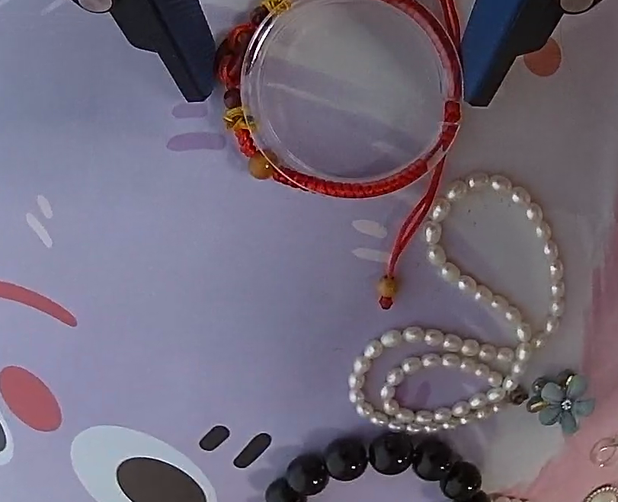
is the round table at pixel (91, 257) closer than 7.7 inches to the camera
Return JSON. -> {"value": true}
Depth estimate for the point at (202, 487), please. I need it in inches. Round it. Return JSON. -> {"value_in": 7}
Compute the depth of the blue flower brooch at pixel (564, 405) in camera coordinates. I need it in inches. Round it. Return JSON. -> {"value_in": 5}
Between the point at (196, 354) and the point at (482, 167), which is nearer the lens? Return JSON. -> {"value": "point at (482, 167)"}
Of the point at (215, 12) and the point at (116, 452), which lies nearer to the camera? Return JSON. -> {"value": "point at (215, 12)"}
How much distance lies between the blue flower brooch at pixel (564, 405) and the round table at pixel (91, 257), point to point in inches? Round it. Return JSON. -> {"value_in": 7}
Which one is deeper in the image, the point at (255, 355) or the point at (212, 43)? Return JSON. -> {"value": "point at (255, 355)"}
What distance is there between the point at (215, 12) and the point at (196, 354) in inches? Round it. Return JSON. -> {"value_in": 4}
